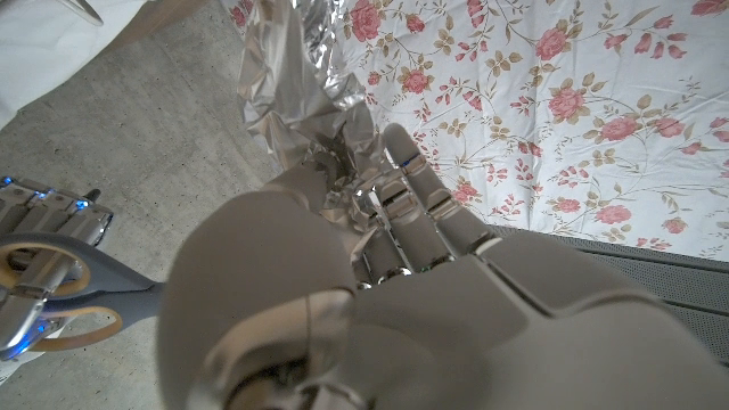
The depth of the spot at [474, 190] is 31.8 inches.
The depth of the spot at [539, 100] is 21.5 inches.
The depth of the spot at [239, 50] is 37.8 inches.
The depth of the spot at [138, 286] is 6.7 inches.
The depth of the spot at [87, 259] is 6.1 inches.
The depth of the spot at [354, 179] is 4.9 inches.
